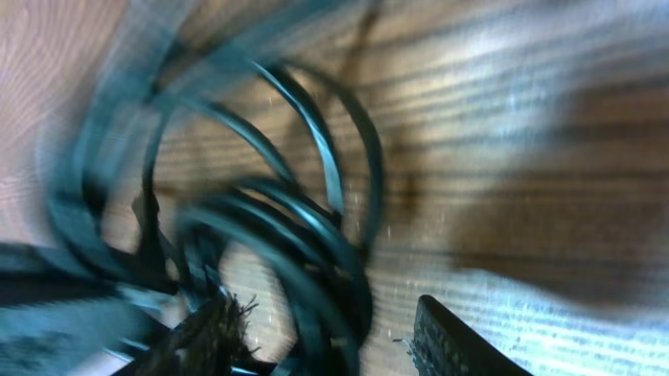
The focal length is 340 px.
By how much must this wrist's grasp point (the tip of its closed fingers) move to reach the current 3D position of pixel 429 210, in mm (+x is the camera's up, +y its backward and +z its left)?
(27, -14, -31)

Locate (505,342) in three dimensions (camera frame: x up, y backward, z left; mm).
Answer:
(-49, -105, -54)

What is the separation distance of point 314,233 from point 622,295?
9.7 centimetres

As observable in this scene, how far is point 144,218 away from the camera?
237mm

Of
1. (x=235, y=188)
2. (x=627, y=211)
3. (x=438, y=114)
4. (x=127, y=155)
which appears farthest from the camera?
(x=127, y=155)

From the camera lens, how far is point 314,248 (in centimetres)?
13.9

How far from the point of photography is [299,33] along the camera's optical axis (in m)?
0.121

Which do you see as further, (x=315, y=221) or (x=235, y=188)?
(x=235, y=188)

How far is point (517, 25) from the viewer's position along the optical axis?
82 mm

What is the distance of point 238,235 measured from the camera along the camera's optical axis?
0.167 meters

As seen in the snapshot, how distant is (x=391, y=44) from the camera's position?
0.102 meters

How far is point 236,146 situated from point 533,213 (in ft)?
0.404

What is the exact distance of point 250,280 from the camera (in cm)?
18.0

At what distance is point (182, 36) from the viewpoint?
6.38 inches

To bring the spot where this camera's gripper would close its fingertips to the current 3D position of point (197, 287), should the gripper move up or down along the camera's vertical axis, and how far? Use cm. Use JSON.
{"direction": "down", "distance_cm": 2.4}

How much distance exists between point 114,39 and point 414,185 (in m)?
0.204

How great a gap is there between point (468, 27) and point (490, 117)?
2.4 cm

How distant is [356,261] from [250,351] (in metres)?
0.110

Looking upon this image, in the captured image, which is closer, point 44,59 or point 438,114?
point 438,114

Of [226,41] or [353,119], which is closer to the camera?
[353,119]

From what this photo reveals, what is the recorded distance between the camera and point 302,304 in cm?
14.5

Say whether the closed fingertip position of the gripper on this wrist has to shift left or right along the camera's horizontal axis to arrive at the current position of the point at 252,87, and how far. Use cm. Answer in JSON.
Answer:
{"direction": "left", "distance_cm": 3.3}

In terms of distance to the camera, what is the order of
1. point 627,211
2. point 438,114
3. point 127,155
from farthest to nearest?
point 127,155
point 438,114
point 627,211

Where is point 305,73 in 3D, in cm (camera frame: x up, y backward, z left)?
(4.1, -12.4, 0.9)

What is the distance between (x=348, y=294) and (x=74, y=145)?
0.947 feet

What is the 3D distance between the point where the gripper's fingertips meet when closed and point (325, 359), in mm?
63

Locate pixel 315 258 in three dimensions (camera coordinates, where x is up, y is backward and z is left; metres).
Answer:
(-0.030, -0.140, 0.007)
